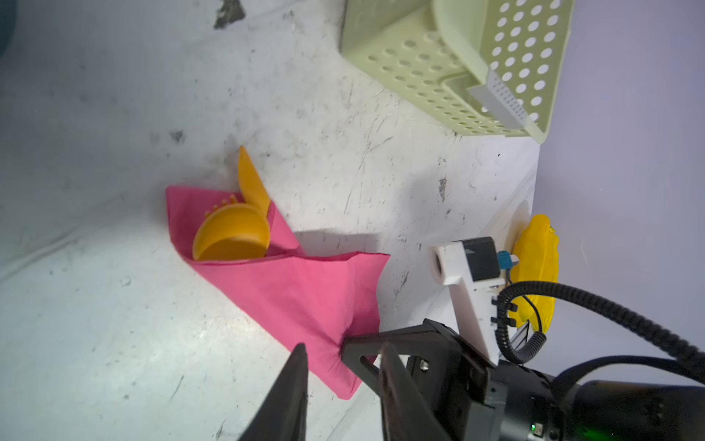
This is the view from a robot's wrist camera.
> What direction, left or right, puts the gripper in line with the paper napkin at pixel (x=305, y=290)?
left
> How big is the gap between the gripper tips and the utensils at pixel (x=232, y=229), in millimeters? Just the number.
83
> So is the bananas at pixel (x=536, y=267) left of the fingers, or right of them?
right
